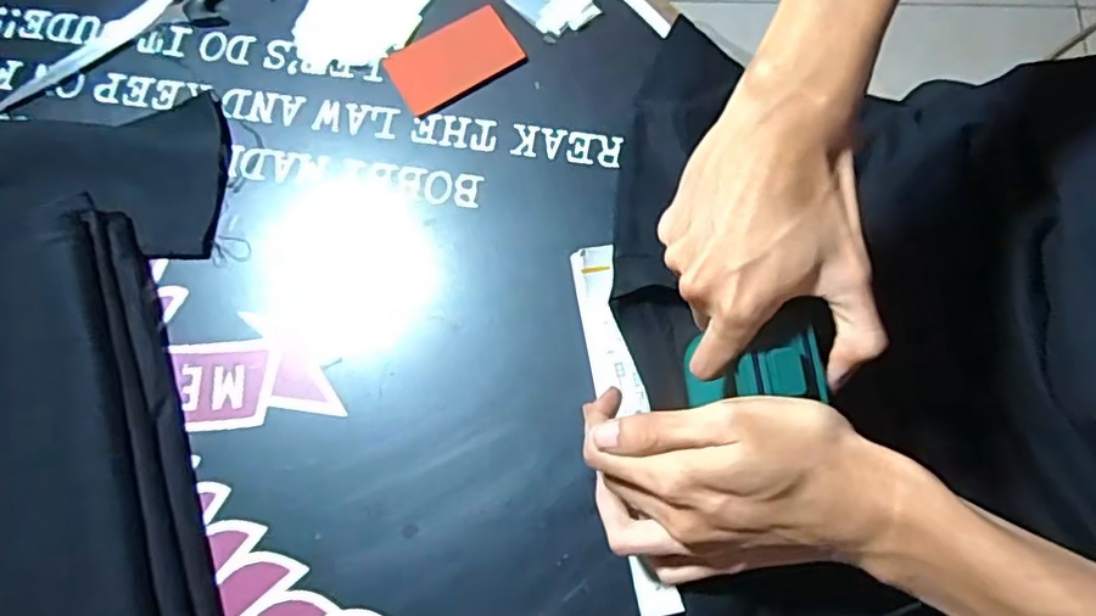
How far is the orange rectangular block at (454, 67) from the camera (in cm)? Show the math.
Opposite edges: (397, 91), (508, 29)
Actual size ≈ 8.6 cm
Size in pixels = √((508 - 397)² + (91 - 29)²) = 127 px
Focal length ≈ 710 px
Distance = focal length × actual size / size in pixels = 710 × 8.6 / 127 = 48.1 cm
